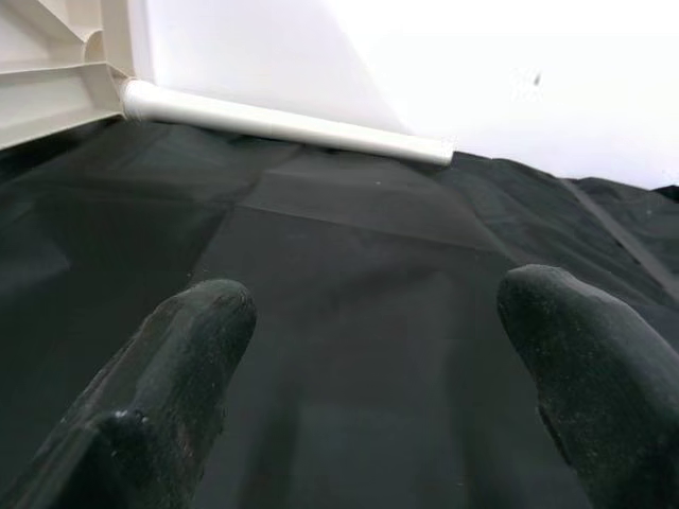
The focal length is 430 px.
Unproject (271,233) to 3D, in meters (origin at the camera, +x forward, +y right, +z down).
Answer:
(0.310, -0.051, -0.009)

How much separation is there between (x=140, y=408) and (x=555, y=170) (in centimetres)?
62.2

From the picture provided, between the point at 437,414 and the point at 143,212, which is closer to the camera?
the point at 437,414

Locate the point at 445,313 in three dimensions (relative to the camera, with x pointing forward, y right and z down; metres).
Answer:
(0.255, 0.061, 0.039)

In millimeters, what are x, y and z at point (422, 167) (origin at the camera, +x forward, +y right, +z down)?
(527, 99, -98)

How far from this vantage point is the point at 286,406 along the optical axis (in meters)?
0.18

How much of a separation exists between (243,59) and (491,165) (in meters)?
0.35

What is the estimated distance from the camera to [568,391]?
76 millimetres

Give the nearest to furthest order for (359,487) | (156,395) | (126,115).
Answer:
(156,395) < (359,487) < (126,115)

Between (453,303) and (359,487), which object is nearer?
(359,487)

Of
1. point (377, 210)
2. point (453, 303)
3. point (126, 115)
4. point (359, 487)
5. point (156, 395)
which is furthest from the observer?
point (126, 115)

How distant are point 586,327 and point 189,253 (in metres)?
0.24

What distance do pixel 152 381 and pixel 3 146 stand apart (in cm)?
37.6

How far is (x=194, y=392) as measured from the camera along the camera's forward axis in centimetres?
7.0

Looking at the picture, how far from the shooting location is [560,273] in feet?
0.29

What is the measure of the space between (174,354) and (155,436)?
1.2 cm

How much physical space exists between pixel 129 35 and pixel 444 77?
14.76 inches

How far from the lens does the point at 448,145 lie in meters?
0.54

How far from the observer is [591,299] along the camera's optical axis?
0.08 meters

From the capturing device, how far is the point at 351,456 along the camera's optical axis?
0.17 metres

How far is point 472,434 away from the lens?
0.18 metres

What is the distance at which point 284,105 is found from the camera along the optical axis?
1.863 ft
